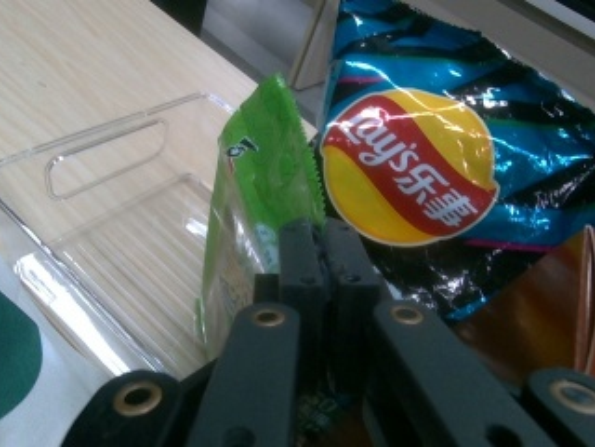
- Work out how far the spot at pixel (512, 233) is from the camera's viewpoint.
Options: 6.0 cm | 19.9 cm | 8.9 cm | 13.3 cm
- 13.3 cm
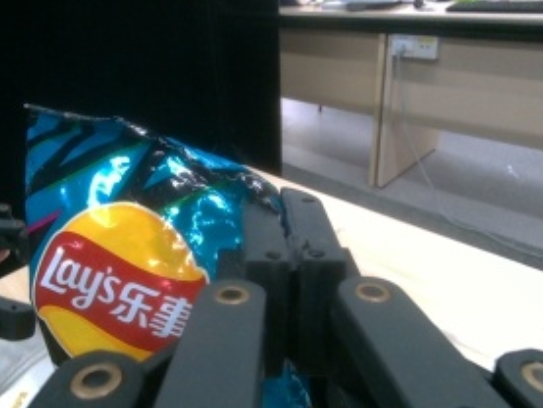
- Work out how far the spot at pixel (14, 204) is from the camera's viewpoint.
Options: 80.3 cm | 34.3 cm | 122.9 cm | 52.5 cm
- 122.9 cm
